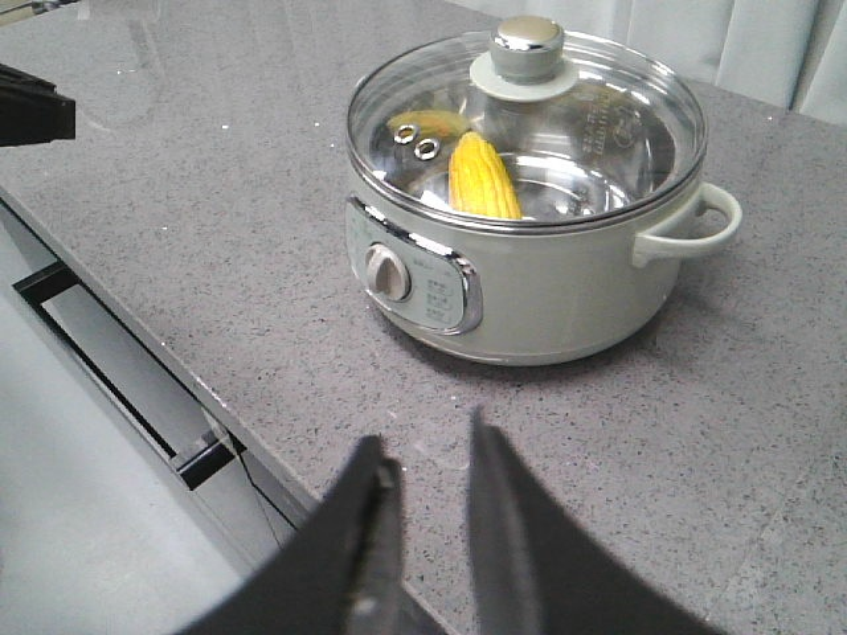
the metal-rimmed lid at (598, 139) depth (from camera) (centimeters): 49.0
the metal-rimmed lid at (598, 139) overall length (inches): 9.1
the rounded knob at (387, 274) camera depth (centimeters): 41.2
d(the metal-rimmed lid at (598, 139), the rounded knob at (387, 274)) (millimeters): 202
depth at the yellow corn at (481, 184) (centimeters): 46.2
